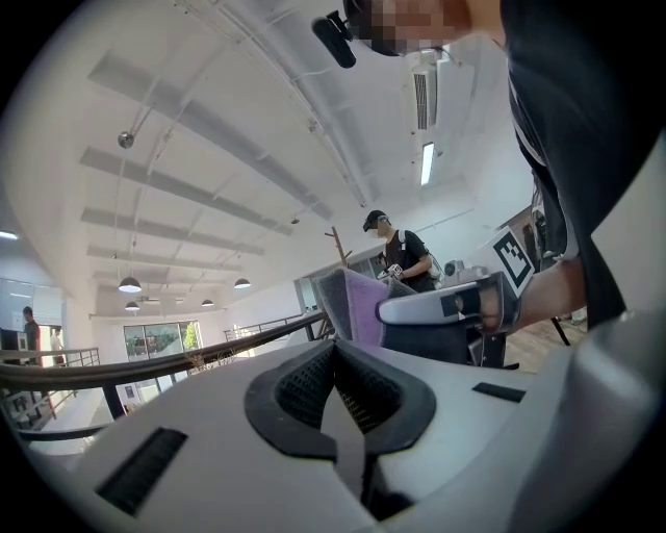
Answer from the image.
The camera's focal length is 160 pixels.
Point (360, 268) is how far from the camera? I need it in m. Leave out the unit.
5.65

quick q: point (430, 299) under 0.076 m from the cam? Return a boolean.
False

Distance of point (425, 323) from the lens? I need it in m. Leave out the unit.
0.13

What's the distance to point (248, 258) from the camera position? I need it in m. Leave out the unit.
5.96

